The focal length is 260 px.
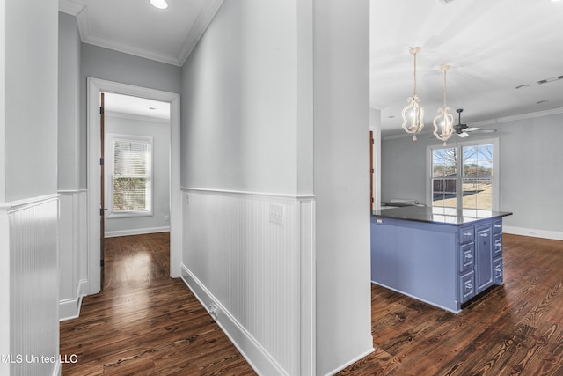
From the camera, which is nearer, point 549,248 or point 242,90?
point 242,90

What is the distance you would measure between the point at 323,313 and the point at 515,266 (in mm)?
3878

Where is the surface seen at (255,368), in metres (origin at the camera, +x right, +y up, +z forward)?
(-0.16, -1.14, 1.68)

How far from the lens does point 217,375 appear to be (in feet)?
5.36

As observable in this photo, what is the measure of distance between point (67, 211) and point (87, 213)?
0.36 metres

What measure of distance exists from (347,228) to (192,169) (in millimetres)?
1993

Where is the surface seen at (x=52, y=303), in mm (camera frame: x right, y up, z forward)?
(-1184, -595, 1365)

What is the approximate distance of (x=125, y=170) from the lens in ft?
19.5

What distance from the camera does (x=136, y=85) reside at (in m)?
3.09

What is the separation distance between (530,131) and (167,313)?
7805mm

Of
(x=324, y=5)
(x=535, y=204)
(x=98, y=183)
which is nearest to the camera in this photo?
(x=324, y=5)

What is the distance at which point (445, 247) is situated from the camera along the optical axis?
2.48m

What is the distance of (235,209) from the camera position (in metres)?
1.98

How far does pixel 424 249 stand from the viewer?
8.66ft

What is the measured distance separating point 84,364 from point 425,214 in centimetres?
332

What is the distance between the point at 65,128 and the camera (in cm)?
240

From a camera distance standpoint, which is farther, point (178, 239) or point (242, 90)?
point (178, 239)

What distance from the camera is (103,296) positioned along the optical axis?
2789 millimetres

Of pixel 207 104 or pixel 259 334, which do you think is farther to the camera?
pixel 207 104

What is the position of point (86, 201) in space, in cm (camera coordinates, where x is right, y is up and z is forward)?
(-204, -14, 277)

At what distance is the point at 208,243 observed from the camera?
2.49 m

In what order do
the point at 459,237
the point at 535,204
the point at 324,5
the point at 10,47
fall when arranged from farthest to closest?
the point at 535,204 > the point at 459,237 > the point at 324,5 > the point at 10,47

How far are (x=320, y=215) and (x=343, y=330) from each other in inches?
29.3
